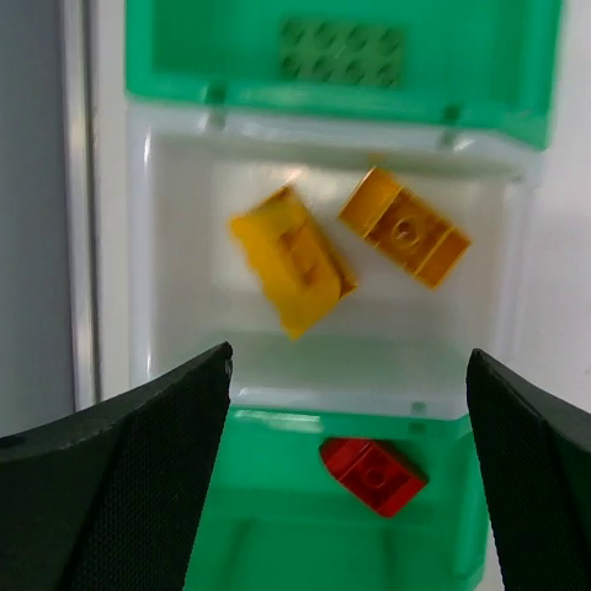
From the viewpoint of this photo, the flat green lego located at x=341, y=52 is 238 millimetres away.
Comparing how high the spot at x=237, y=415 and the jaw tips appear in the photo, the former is lower.
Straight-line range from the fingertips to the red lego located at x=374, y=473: 148 millimetres.
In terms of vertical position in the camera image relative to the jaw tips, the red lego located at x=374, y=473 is further down.
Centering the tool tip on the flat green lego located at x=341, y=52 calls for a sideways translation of 9 millimetres left.
